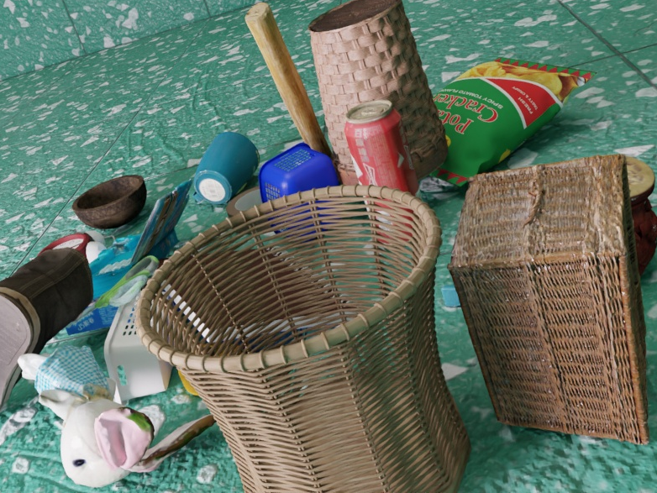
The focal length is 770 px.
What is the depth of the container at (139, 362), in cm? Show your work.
Opposite edges: (119, 306), (146, 396)
True size ≈ 10.0 cm
Apparent size = sqrt((146 - 119)^2 + (396 - 306)^2) = 94 px
Distance = focal length * true size / apparent size = 770 * 10.0 / 94 = 81.9 cm
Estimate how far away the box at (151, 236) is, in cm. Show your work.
Opposite edges: (92, 282), (189, 192)
True size ≈ 17.3 cm
Apparent size = sqrt((189 - 92)^2 + (282 - 192)^2) = 132 px
Distance = focal length * true size / apparent size = 770 * 17.3 / 132 = 100.9 cm
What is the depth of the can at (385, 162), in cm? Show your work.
Opposite edges: (369, 100), (405, 237)
True size ≈ 16.5 cm
Apparent size = sqrt((405 - 369)^2 + (237 - 100)^2) = 142 px
Distance = focal length * true size / apparent size = 770 * 16.5 / 142 = 89.5 cm
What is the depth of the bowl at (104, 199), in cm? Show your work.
Opposite edges: (76, 215), (146, 187)
True size ≈ 12.1 cm
Apparent size = sqrt((146 - 76)^2 + (215 - 187)^2) = 75 px
Distance = focal length * true size / apparent size = 770 * 12.1 / 75 = 124.2 cm
